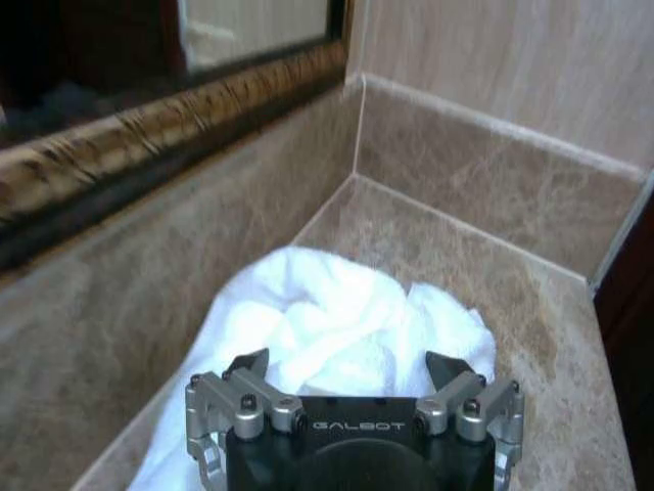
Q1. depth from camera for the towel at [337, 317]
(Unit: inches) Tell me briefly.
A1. Looks like 9 inches.

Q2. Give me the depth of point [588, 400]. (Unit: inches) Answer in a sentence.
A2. It's roughly 13 inches from the lens.

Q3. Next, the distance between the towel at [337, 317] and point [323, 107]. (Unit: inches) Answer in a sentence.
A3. It comes to 9 inches.

